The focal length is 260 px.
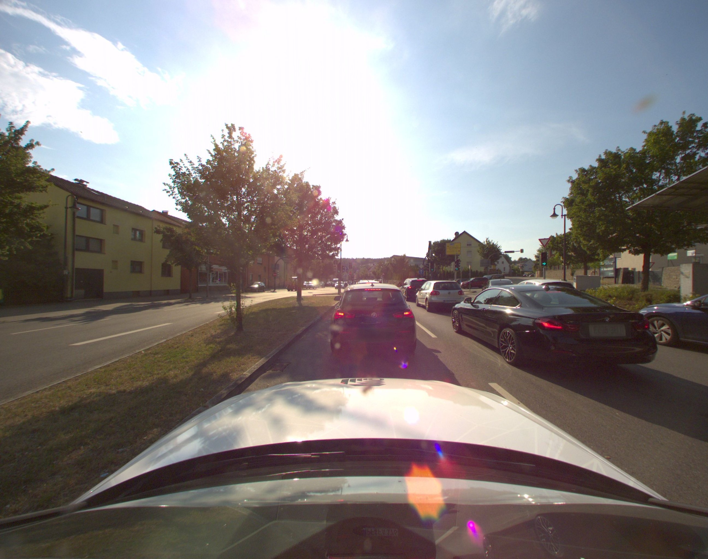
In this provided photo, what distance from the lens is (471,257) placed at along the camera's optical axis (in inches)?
2672

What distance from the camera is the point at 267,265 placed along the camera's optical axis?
174ft

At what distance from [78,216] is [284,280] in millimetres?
44090

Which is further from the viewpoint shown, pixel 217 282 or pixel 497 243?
pixel 497 243

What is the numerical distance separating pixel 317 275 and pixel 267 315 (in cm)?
6924

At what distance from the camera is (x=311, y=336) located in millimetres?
7194

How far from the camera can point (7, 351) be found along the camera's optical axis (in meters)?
6.00

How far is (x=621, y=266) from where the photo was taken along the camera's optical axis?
4258 centimetres

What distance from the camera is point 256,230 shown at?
7.10 metres

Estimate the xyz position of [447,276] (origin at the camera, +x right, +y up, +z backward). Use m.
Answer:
(18.86, 0.23, -56.27)

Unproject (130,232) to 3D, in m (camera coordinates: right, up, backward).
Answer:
(-18.97, 3.75, -22.04)

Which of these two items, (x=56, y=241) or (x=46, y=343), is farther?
(x=56, y=241)

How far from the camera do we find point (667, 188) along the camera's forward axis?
9.02 m

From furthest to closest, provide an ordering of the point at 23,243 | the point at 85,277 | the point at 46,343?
the point at 85,277, the point at 23,243, the point at 46,343

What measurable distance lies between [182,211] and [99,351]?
3620mm

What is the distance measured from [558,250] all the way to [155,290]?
37890 millimetres

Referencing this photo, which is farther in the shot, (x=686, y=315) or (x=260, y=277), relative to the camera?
(x=260, y=277)

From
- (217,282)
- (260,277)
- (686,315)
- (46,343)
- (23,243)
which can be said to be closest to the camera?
(686,315)

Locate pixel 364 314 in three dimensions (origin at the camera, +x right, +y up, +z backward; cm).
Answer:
(11, -68, -496)

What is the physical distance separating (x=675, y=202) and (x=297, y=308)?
16.2m

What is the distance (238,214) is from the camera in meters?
5.90

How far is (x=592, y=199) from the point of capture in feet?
41.2

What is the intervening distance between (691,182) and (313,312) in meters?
14.0
